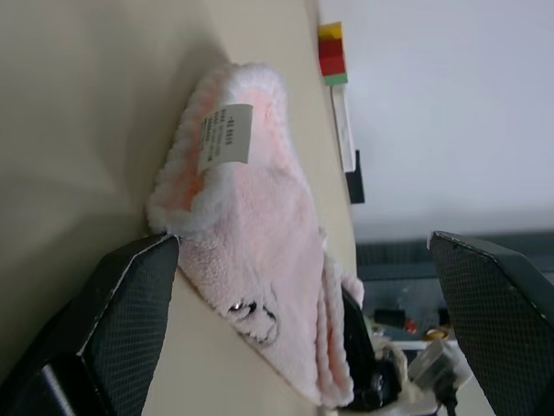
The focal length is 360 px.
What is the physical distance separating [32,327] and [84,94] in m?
0.05

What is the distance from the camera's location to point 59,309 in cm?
6.9

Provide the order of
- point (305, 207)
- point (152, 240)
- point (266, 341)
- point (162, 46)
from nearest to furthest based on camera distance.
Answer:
point (152, 240) → point (162, 46) → point (266, 341) → point (305, 207)

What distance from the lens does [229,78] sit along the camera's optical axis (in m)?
0.13

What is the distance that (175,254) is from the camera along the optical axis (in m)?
0.09

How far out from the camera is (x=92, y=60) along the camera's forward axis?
8.5 centimetres

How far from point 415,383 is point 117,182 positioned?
0.876 feet

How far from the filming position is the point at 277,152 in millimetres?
195

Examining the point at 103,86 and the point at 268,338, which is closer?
the point at 103,86

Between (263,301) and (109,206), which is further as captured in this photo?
(263,301)

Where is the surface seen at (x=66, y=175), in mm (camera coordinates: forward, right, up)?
(76, -45, 7)

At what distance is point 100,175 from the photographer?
0.09 m

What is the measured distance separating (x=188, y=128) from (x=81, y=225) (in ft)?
0.16

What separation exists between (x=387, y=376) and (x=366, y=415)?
3.4cm

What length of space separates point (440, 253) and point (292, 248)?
107mm

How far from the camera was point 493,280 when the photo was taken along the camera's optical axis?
0.07 m

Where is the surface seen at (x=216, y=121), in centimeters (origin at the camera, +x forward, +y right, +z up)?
(11.4, -1.9, 2.7)

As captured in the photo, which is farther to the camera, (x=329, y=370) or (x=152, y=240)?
(x=329, y=370)

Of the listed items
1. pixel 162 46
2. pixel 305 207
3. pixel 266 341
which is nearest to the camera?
pixel 162 46

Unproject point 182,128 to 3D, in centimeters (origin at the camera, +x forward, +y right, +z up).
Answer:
(11.3, -3.0, 2.5)

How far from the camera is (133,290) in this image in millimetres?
68

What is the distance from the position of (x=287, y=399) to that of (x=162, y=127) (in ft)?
0.61

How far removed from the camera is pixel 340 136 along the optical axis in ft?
2.46
